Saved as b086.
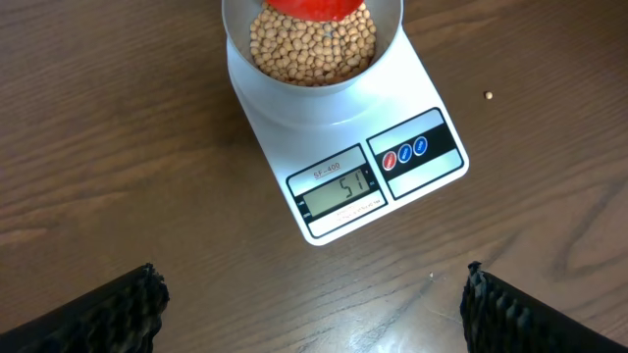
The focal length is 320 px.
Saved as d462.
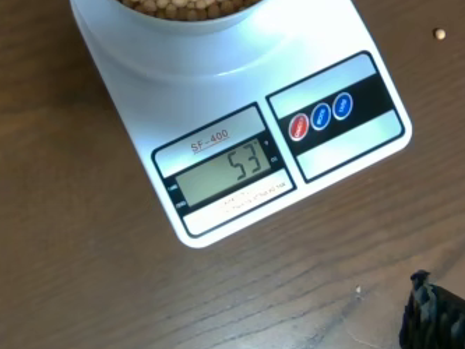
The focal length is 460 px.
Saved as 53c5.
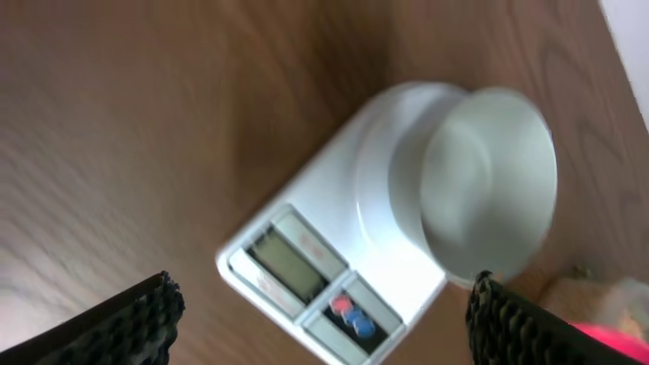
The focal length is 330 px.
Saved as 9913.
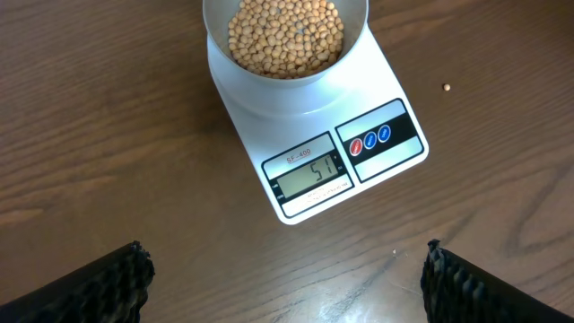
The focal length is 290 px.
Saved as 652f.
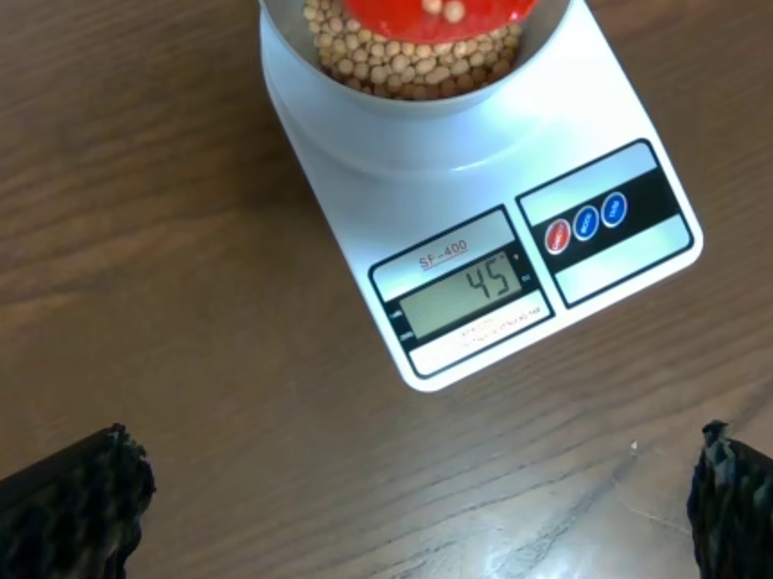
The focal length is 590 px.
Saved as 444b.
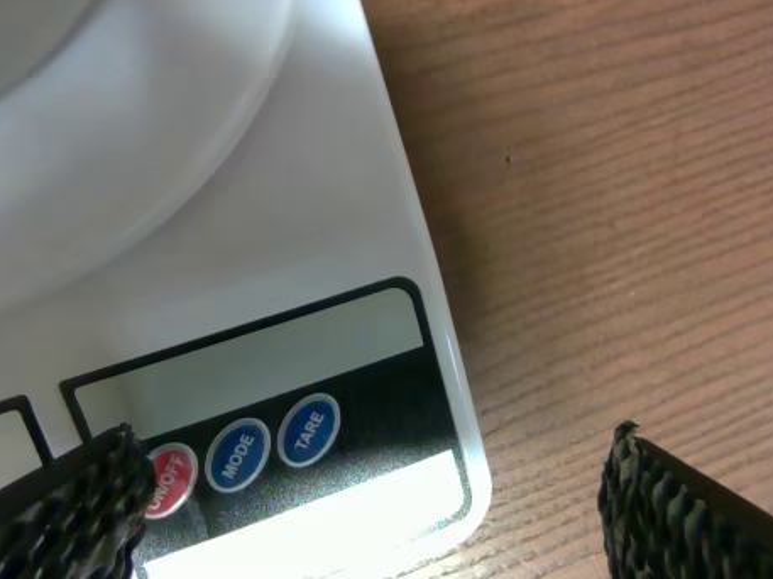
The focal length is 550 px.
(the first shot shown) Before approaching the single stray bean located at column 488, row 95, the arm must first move 6.1 in right and 0.5 in up.
